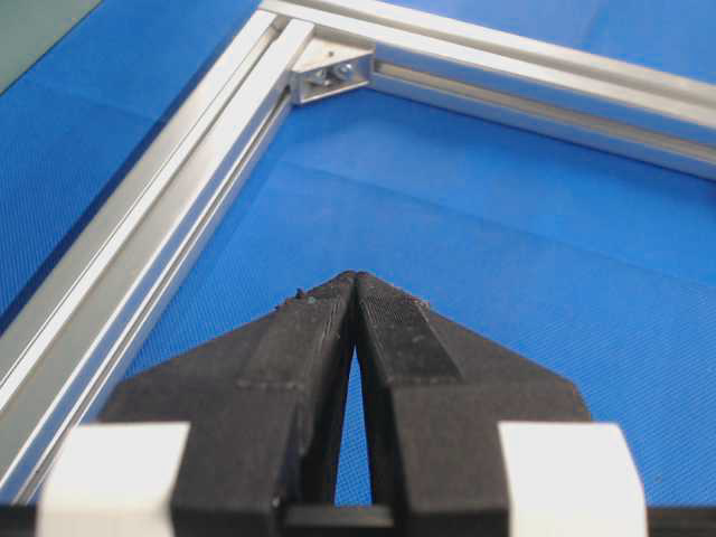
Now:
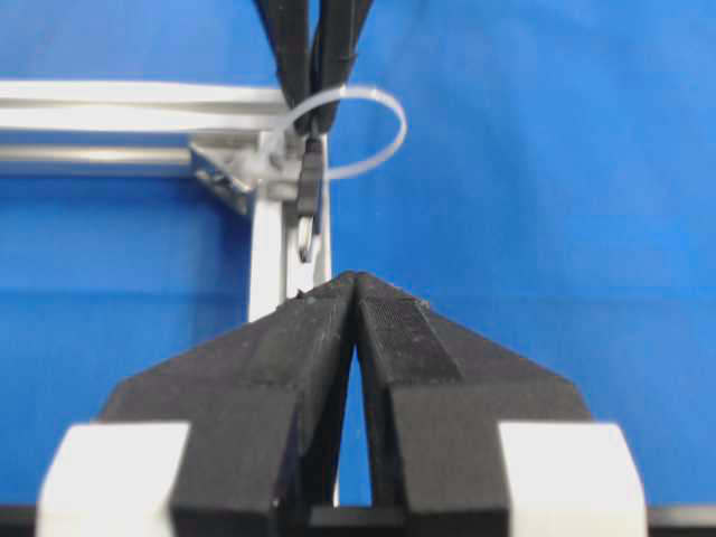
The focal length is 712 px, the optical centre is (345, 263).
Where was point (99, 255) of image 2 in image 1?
[635, 232]
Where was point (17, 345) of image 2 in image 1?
[566, 294]
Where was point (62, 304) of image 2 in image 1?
[605, 269]
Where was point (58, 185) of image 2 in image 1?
[591, 155]
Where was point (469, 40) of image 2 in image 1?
out of view
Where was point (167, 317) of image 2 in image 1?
[708, 310]
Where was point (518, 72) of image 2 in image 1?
out of view
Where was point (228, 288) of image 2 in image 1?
out of view
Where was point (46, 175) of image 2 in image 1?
[580, 143]
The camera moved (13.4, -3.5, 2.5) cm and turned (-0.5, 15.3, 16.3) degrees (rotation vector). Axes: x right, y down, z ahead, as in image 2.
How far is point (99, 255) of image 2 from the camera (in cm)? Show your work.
Same point in image 1: (635, 232)
Lens distortion: small
With the camera's turn undone = (635, 232) rotated by (0.5, -15.3, -16.3) degrees = (414, 179)
Parallax in x = 414 - 99 = 315 px
Pixels from centre = 414 - 345 = 69 px
Depth = (focal length × move right - pixels from centre × move ahead) / parallax = (712 × 13.4 - 69 × 2.5) / 315 = (9540.8 - 172.5) / 315 = 9368.3 / 315 = 29.7 cm
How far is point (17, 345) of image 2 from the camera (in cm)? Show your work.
Same point in image 1: (566, 294)
Lens distortion: small
With the camera's turn undone = (566, 294) rotated by (0.5, -15.3, -16.3) degrees = (371, 252)
Parallax in x = 371 - 17 = 354 px
Pixels from centre = 371 - 345 = 26 px
Depth = (focal length × move right - pixels from centre × move ahead) / parallax = (712 × 13.4 - 26 × 2.5) / 354 = (9540.8 - 65) / 354 = 9475.8 / 354 = 26.8 cm
